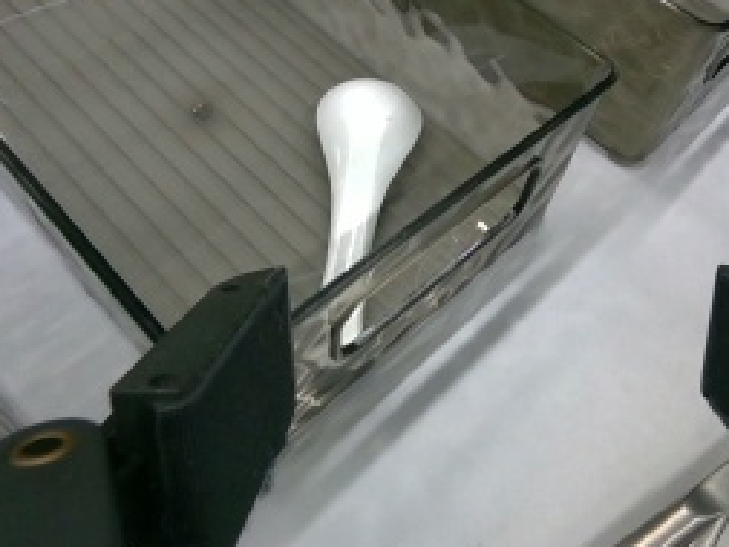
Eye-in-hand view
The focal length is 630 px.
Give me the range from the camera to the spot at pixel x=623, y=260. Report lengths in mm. 241 mm
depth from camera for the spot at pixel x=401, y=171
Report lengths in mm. 256 mm
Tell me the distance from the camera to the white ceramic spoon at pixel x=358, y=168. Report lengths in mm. 238 mm
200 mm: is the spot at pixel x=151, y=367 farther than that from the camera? No
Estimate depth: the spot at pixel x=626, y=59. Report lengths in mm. 230 mm
